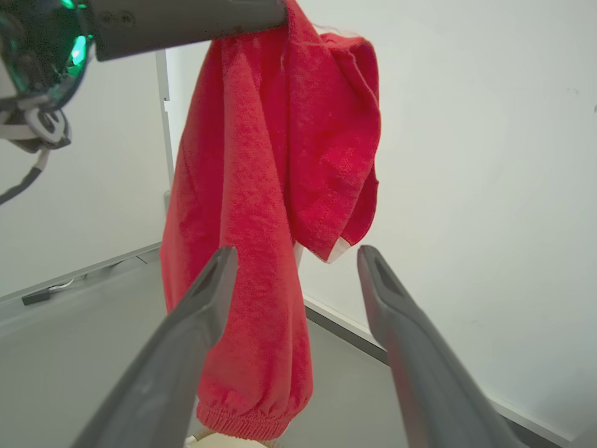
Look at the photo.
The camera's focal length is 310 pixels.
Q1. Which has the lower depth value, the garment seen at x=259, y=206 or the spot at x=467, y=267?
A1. garment seen at x=259, y=206

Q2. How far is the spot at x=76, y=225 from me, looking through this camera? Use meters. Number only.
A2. 0.786

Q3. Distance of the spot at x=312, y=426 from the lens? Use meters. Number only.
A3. 0.555

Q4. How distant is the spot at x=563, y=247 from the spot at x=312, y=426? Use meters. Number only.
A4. 0.537

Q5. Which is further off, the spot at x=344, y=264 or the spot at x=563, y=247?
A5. spot at x=344, y=264

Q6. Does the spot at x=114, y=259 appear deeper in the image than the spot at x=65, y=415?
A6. yes

